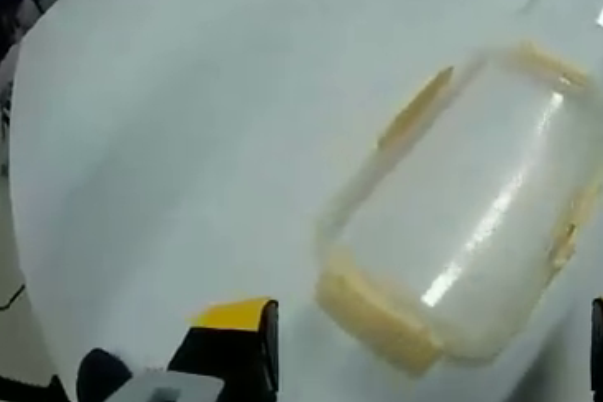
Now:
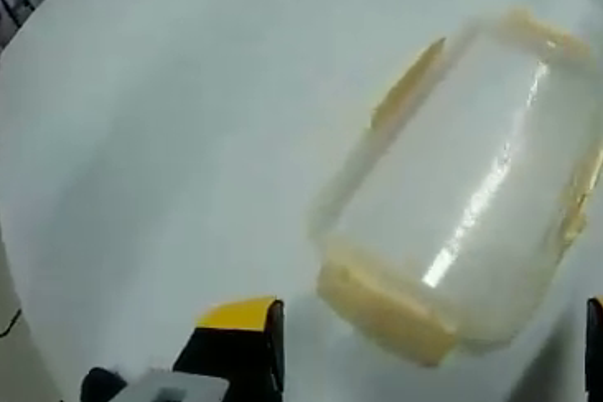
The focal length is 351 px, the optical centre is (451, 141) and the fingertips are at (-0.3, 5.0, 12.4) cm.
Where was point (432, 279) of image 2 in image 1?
[430, 298]
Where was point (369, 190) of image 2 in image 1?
[375, 208]
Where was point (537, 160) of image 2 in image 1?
[539, 190]
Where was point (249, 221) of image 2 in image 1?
[256, 226]
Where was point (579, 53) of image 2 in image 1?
[586, 85]
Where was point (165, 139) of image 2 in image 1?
[179, 140]
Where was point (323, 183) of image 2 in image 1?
[331, 197]
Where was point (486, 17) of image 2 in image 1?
[495, 48]
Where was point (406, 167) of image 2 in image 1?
[412, 189]
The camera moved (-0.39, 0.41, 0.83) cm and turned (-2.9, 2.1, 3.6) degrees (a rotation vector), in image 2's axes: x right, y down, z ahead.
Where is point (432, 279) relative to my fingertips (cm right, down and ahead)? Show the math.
In image 1: (430, 298)
Lens distortion: small
Without the rotation = (430, 298) rotated by (2.9, -2.1, -3.6) degrees = (427, 279)
Disparity in x = 427 − 432 = -5 px, too small to triangulate
Depth by eye ≈ 14.8 cm
Right of the camera ≈ -0.9 cm
Down from the camera ≈ 6.2 cm
Offset = (right, down, depth) − fingertips = (-0.9, 6.2, 14.8) − (-0.3, 5.0, 12.4) = (-0.6, 1.2, 2.4) cm
If I closed now, would that point be between the fingertips? no
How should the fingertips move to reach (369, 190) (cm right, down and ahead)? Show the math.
In image 1: (375, 208)
Lens distortion: small
Without the rotation = (375, 208) rotated by (2.9, -2.1, -3.6) degrees = (366, 195)
Disparity in y = 195 − 190 = 5 px, too small to triangulate
Depth by eye ≈ 16.8 cm
Right of the camera = (x − centre x) × depth ÷ focal length = (369 − 451) × 16.8 ÷ 351 = -3.9 cm
Down from the camera = (y − centre y) × depth ÷ focal length = (190 − 141) × 16.8 ÷ 351 = 2.3 cm
Offset = (right, down, depth) − fingertips = (-3.9, 2.3, 16.8) − (-0.3, 5.0, 12.4) = (-3.6, -2.7, 4.4) cm
If I closed now, would that point be between the fingertips? no
